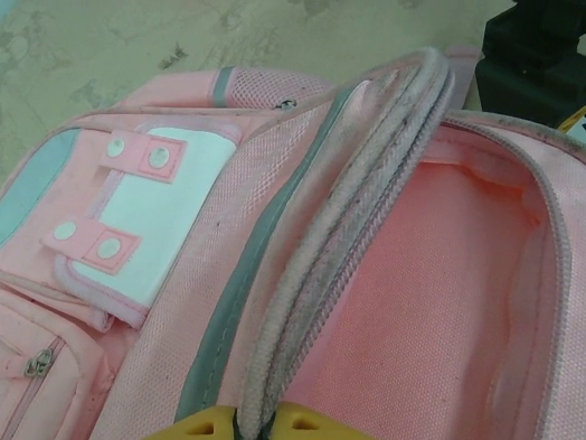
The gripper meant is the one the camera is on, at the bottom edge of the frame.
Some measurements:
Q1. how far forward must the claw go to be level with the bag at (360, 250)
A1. ~0.013 meters

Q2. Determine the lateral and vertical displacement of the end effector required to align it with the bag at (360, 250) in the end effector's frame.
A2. 0.023 meters right, 0.035 meters up

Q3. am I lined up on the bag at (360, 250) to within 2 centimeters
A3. no

